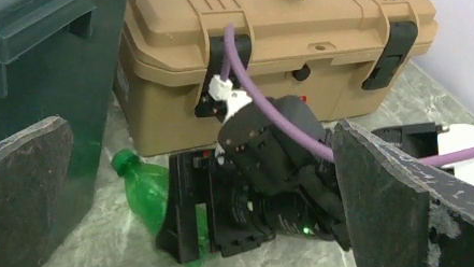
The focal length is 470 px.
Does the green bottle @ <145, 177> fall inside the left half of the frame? yes
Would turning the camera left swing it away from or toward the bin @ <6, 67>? toward
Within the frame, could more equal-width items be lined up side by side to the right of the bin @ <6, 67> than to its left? yes
